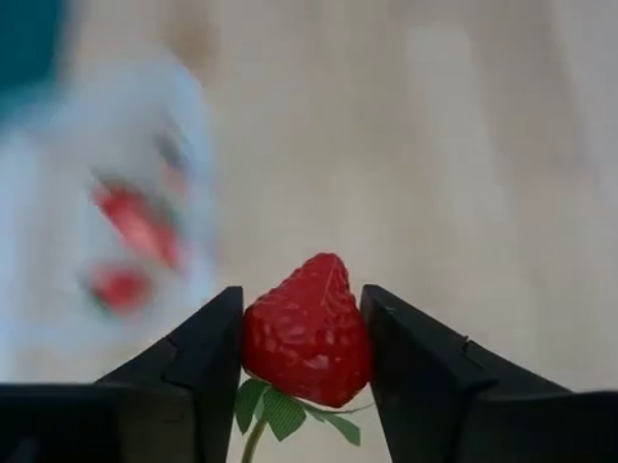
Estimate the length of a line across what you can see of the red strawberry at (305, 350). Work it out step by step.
True span ≈ 3.0 cm
Edge pixels: (283, 282), (324, 404)
Span in pixels = √((324 - 283)² + (404 - 282)²) = 129 px
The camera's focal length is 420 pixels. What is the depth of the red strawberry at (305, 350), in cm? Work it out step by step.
Distance = focal length · true span / span in pixels = 420 · 3.0 / 129 = 9.8 cm
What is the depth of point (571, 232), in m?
0.234
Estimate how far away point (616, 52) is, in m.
0.253
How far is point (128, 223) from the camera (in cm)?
29.5
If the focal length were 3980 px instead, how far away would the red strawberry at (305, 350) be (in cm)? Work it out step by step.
Distance = focal length · true span / span in pixels = 3980 · 3.0 / 129 = 92.6 cm
